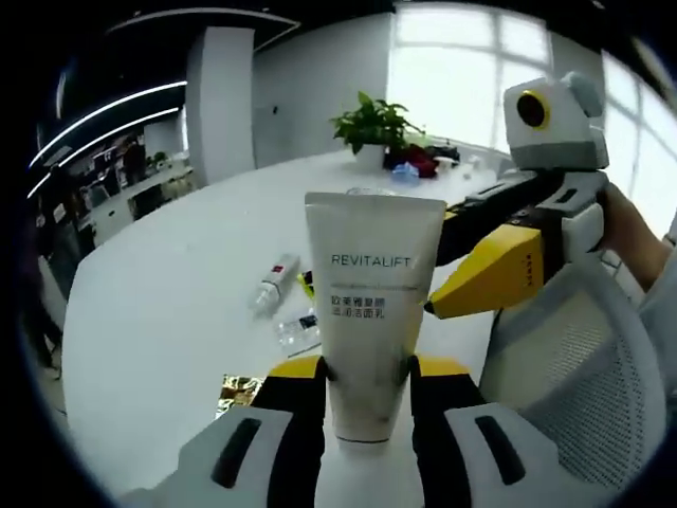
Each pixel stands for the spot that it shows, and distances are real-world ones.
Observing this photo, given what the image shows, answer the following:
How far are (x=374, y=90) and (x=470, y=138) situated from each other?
1083 millimetres

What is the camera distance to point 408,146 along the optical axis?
0.91 metres

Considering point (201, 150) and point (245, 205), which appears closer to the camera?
point (245, 205)

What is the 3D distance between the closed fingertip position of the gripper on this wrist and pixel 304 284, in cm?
22.1

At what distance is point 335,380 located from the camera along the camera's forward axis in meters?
0.10

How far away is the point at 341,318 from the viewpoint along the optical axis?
0.09 meters

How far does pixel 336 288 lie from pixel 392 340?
0.04 metres

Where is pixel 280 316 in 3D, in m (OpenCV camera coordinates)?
(-0.104, 0.074, 0.277)

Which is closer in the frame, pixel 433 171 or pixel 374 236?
pixel 374 236

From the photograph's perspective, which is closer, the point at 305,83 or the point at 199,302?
the point at 199,302

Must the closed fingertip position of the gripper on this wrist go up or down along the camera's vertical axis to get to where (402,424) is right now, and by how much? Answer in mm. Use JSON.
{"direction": "down", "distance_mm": 105}

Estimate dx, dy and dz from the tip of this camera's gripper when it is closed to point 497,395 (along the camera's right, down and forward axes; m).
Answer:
(0.162, 0.105, 0.064)

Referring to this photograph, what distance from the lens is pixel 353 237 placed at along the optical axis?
7.7 centimetres

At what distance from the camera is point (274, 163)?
9.390 ft

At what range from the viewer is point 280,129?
8.265 ft

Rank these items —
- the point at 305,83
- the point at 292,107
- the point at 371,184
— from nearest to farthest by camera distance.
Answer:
1. the point at 371,184
2. the point at 305,83
3. the point at 292,107

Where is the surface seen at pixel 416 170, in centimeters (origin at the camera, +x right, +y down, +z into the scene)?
(22.1, -35.0, 80.5)

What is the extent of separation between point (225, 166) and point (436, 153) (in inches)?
92.57

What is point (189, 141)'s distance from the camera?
185.1 cm

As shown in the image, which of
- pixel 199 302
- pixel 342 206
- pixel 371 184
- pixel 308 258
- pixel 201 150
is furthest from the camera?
pixel 201 150

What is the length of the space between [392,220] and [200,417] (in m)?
0.26

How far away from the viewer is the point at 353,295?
0.275ft

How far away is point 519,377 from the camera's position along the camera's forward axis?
0.590 ft

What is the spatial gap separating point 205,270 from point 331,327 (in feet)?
1.23

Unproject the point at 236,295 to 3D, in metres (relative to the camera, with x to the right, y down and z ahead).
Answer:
(-0.188, 0.053, 0.302)

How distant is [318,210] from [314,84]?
2.89 metres

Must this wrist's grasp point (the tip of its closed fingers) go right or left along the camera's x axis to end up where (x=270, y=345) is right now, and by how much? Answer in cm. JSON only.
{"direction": "left", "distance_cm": 10.4}
